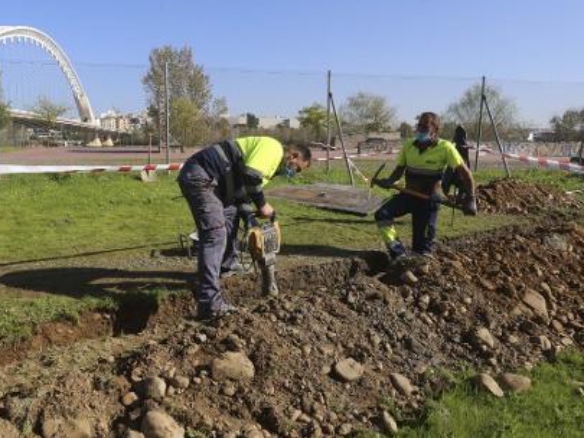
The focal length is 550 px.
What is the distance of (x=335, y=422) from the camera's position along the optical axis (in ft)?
10.6

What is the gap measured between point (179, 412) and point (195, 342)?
0.73 m

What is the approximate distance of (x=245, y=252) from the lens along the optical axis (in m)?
6.50

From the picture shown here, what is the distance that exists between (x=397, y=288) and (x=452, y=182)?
4.38 m

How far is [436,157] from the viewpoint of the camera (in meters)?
6.39

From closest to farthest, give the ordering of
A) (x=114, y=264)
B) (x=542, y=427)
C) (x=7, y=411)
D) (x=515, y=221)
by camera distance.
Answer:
1. (x=7, y=411)
2. (x=542, y=427)
3. (x=114, y=264)
4. (x=515, y=221)

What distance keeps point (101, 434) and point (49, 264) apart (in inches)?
149

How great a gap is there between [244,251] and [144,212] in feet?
12.1

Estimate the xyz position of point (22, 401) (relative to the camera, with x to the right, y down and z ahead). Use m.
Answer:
(-1.49, 1.01, 2.88)

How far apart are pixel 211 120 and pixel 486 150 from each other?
15.6 meters

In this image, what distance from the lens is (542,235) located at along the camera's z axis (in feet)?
22.8

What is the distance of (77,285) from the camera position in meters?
5.35

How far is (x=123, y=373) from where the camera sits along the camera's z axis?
3.28 m

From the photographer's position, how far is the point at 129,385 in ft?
10.4

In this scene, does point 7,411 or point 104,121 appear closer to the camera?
point 7,411

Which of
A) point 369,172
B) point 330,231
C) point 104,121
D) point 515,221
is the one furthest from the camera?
point 104,121

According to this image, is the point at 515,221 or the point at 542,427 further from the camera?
the point at 515,221

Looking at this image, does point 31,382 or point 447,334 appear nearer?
point 31,382

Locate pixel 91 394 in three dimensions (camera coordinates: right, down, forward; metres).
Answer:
(-1.15, 1.01, 3.03)

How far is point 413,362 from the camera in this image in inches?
159

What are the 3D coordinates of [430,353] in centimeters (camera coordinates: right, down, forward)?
(101, 100, 420)

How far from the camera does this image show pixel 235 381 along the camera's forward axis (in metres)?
3.34

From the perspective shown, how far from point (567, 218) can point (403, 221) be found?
357 cm
